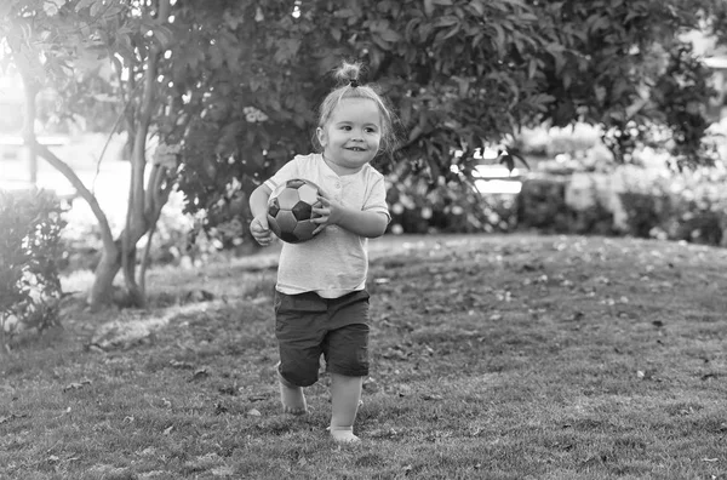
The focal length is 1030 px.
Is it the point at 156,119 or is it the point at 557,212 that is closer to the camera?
the point at 156,119

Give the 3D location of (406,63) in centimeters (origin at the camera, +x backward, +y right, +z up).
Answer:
(-617, 26, 106)

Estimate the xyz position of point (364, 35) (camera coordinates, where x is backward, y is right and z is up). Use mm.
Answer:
(-6000, 4, 1192)

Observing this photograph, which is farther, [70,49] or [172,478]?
[70,49]

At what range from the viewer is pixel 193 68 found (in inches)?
226

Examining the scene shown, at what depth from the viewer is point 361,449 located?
13.1ft

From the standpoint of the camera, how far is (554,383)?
4.89 m

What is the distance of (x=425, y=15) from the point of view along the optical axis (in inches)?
231

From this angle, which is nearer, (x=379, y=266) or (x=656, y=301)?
(x=656, y=301)

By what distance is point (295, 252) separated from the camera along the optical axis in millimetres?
4117

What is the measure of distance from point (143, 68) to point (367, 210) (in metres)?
3.28

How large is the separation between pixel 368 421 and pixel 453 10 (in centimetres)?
249

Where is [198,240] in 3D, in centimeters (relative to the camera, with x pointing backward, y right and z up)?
(-974, -157, -1)

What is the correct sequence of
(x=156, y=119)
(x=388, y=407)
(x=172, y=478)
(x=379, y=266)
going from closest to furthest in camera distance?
1. (x=172, y=478)
2. (x=388, y=407)
3. (x=156, y=119)
4. (x=379, y=266)

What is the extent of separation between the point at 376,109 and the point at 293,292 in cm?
79

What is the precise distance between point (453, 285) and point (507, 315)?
1132 millimetres

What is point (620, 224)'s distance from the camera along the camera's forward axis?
1234 cm

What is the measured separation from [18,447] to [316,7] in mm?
3087

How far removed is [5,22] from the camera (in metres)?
4.97

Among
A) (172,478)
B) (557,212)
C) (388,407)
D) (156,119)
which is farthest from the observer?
(557,212)

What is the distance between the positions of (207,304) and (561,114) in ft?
8.90

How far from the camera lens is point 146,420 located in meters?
4.41

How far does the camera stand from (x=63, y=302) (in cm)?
692
